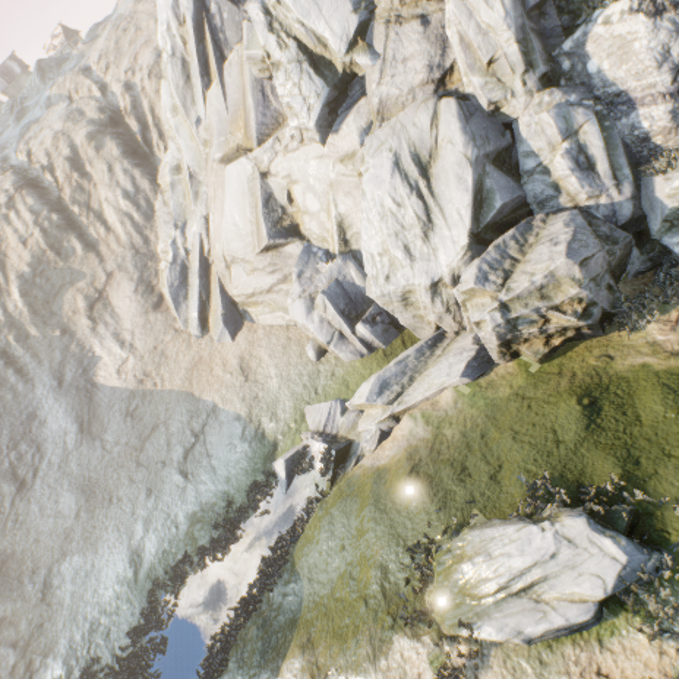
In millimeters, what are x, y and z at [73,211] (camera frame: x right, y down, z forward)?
(-18104, -8666, 32685)

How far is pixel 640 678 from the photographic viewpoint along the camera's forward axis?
6.38 meters

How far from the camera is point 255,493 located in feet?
54.7

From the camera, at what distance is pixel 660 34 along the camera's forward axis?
1046 centimetres

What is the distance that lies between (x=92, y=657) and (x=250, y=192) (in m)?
18.9

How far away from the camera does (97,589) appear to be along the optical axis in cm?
1899

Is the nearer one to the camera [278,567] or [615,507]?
[615,507]

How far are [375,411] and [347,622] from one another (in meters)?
6.03

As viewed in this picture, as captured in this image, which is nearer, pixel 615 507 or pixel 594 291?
pixel 615 507

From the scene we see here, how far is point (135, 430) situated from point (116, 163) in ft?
61.9

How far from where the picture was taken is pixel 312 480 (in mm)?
15467

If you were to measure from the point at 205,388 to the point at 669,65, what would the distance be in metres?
19.5

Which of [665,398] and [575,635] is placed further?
[665,398]

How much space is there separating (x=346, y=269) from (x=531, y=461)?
389 inches

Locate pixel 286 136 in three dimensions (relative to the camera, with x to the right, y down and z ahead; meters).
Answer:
(-2.07, -7.87, 18.64)

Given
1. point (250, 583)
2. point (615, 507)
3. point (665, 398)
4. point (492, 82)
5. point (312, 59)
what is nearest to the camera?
point (615, 507)

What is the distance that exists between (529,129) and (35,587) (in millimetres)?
26032

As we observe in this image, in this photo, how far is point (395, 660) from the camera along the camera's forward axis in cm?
906

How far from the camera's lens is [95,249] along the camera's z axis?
1202 inches

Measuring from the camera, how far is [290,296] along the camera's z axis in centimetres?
1945

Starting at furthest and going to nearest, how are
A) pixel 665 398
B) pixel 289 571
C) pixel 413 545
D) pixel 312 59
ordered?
pixel 312 59 > pixel 289 571 > pixel 413 545 > pixel 665 398

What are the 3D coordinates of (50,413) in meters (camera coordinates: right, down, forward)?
(-15.94, 4.14, 26.06)

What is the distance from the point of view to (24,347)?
28.8 metres
